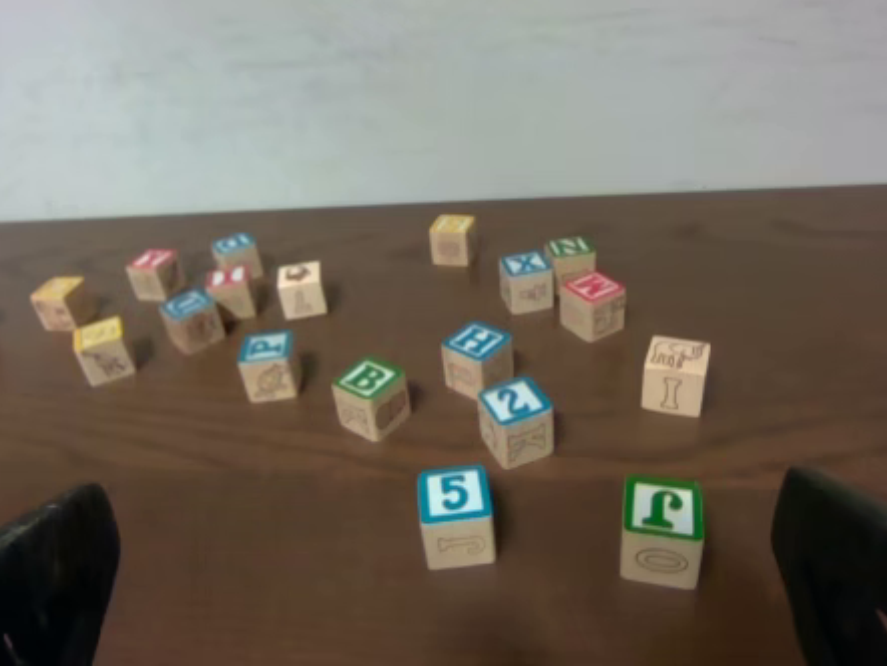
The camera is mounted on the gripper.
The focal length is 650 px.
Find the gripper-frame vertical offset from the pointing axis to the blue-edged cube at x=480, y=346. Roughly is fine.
The up/down offset of the blue-edged cube at x=480, y=346 from the tool axis, in the gripper's own frame, is 10 cm down.
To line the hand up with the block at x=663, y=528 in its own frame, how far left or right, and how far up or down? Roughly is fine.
The in-plane displacement from the gripper axis to the block at x=663, y=528 amounts to 9 cm to the right and 11 cm down.
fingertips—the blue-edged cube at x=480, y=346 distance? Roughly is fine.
The Euclidean distance from the gripper fingertips to the blue-edged cube at x=480, y=346 is 27 cm.
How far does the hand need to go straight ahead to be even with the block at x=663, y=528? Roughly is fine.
The remaining forward travel before the fingers are even with the block at x=663, y=528 is 12 cm.
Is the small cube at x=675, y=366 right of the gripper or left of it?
The lateral correction needed for the small cube at x=675, y=366 is to the right.
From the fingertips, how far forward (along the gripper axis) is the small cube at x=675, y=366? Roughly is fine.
The gripper's remaining advance to be level with the small cube at x=675, y=366 is 22 cm.
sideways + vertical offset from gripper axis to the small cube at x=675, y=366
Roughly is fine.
To line the gripper up with the small cube at x=675, y=366 in its own frame, it should move 12 cm to the right and 10 cm down.
